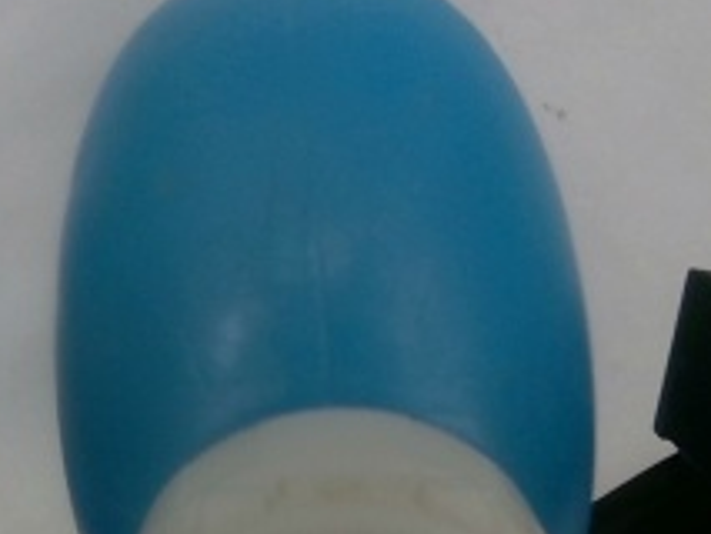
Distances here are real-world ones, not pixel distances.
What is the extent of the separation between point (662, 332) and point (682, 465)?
0.049m

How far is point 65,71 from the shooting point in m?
0.203

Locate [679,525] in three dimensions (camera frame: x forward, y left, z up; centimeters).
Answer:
(27.1, -11.0, -9.0)

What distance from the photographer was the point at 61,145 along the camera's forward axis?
209 mm

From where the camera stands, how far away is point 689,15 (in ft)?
0.724

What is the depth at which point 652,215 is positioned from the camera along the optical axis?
0.781ft

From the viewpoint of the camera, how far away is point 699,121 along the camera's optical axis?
0.757 feet

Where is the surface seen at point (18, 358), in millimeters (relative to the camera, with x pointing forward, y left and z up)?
(228, 112, -31)

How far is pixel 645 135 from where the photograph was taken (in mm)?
230

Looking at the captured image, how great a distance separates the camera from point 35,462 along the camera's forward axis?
0.785 ft

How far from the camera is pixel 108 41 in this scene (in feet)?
0.665

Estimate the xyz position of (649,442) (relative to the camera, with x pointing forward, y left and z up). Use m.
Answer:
(0.262, -0.097, -0.059)

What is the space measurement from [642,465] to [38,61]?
9.34 inches

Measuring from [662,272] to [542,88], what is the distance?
0.071m

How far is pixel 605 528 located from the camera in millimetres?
269

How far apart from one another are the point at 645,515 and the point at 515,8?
177 millimetres
